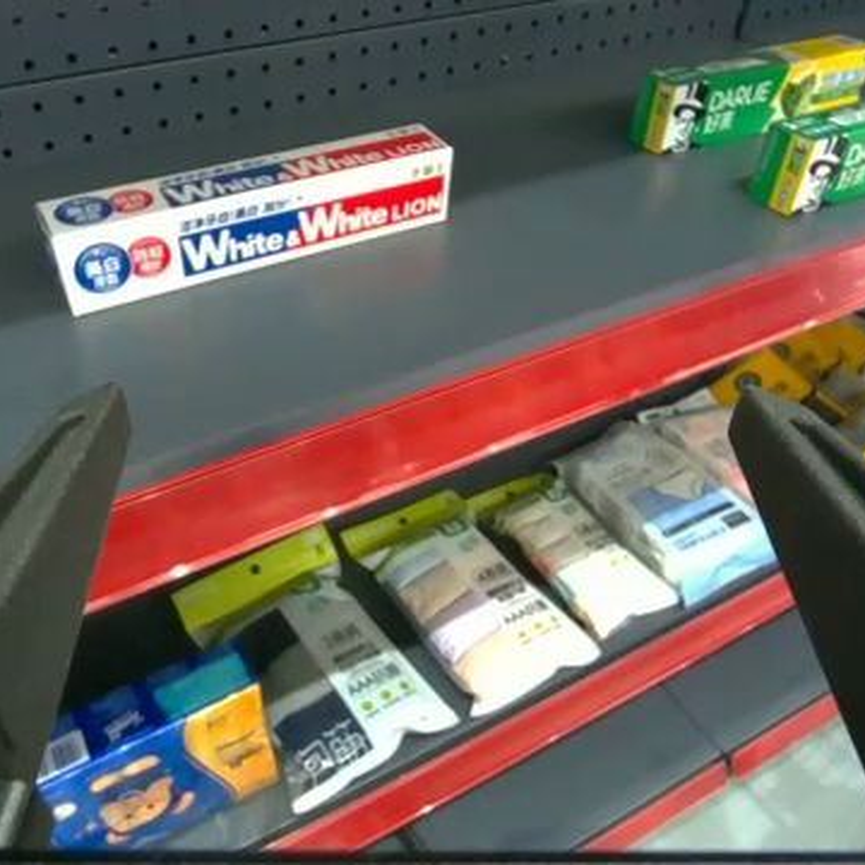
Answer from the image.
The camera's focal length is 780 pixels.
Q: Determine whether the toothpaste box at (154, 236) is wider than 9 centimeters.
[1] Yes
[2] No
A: [2] No
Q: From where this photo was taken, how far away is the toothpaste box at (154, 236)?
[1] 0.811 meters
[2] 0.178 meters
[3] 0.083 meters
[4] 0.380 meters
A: [4] 0.380 meters
